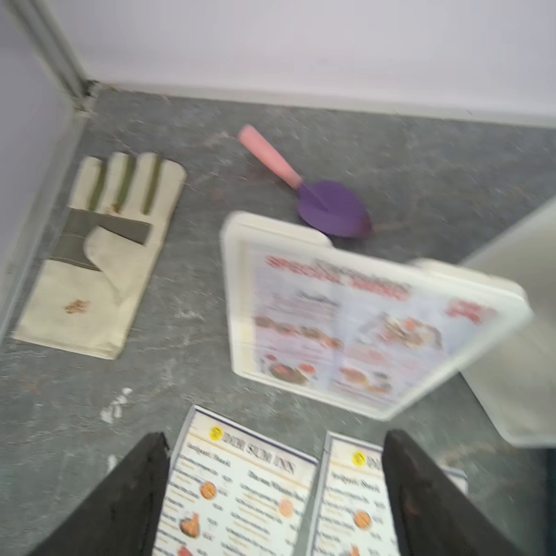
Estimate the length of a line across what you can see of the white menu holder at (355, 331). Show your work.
Actual size: about 17.0 cm
Opposite edges: (226, 293), (476, 358)
Size in pixels = sqrt((476 - 226)^2 + (358 - 293)^2) = 258 px
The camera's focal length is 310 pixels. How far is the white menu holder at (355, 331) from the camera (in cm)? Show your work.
Depth = focal length * actual size / size in pixels = 310 * 17.0 / 258 = 20.4 cm
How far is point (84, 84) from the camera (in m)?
0.513
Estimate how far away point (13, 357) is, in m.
0.360
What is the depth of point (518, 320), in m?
0.166
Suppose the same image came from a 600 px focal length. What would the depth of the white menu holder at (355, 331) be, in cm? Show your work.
Depth = focal length * actual size / size in pixels = 600 * 17.0 / 258 = 39.5 cm
